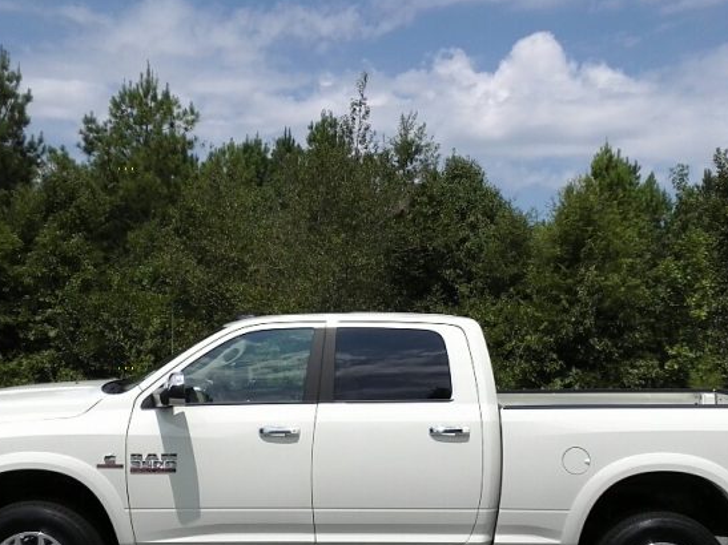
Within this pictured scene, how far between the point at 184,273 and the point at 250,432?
1384cm

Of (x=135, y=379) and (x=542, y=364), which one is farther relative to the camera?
(x=542, y=364)

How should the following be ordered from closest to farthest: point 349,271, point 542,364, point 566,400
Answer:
point 566,400 → point 349,271 → point 542,364

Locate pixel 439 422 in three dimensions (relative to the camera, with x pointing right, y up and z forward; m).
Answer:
(0.44, -0.87, 5.37)

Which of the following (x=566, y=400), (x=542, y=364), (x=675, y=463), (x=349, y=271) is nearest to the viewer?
(x=675, y=463)

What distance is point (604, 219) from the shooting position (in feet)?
61.9

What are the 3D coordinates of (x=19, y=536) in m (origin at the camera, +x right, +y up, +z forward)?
(-1.97, -1.51, 5.35)

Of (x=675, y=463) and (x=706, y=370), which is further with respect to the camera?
(x=706, y=370)

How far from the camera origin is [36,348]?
23.4 metres

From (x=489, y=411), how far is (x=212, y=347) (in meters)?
1.69

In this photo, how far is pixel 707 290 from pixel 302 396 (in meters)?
16.1

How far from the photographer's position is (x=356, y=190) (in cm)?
1595

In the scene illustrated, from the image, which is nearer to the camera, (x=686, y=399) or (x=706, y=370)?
(x=686, y=399)

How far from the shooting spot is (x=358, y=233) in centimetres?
1608

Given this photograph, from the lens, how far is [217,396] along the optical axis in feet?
18.2

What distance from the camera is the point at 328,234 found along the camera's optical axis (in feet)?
51.7

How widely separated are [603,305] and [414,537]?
1381cm

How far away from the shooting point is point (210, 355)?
5.63 meters

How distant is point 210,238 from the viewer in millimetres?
18961

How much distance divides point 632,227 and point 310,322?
15.8m

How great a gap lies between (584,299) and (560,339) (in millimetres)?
950

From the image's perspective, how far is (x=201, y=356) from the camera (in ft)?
18.4

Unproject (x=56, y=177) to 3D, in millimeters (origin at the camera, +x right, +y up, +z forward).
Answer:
(-8640, 2668, 26571)
